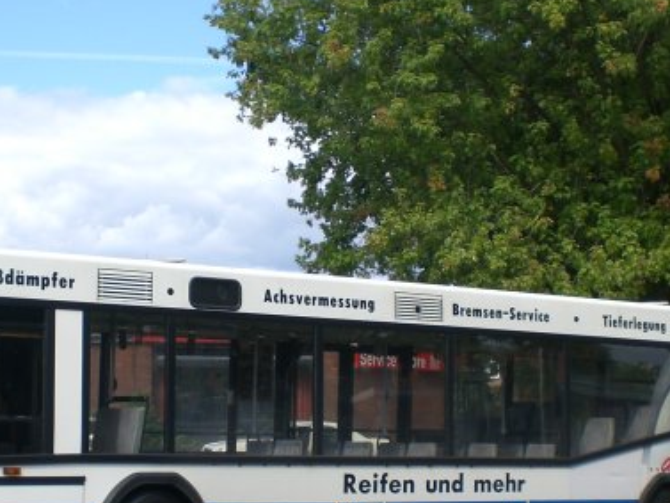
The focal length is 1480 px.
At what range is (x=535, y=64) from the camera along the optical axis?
81.0 ft

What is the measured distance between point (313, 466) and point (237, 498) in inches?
34.9

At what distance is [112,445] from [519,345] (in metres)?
4.84

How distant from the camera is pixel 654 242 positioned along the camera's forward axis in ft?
74.8

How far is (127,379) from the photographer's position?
12117 mm

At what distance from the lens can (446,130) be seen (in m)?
24.4

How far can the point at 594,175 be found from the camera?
80.3 ft

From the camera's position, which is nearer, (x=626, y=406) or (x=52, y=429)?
(x=52, y=429)

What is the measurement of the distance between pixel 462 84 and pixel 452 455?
1159 centimetres

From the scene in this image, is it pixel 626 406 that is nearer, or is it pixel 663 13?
pixel 626 406

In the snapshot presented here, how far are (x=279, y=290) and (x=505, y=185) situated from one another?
34.5 feet

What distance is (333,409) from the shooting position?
44.3 ft

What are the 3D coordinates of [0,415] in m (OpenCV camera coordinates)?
(-2.62, 1.28, 11.41)

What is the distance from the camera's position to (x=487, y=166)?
79.5ft

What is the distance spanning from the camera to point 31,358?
38.1ft

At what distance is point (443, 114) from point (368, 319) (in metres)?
10.7

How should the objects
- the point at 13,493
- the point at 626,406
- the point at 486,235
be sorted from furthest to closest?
the point at 486,235
the point at 626,406
the point at 13,493

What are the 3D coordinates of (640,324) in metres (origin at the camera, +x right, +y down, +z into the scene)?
(3.27, 0.79, 16.04)

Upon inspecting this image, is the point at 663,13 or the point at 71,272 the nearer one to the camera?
the point at 71,272

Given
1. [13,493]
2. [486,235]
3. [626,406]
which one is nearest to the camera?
[13,493]

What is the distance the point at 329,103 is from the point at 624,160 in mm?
4834

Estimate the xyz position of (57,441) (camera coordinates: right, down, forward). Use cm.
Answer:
(-222, 152, 1165)

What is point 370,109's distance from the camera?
23234mm
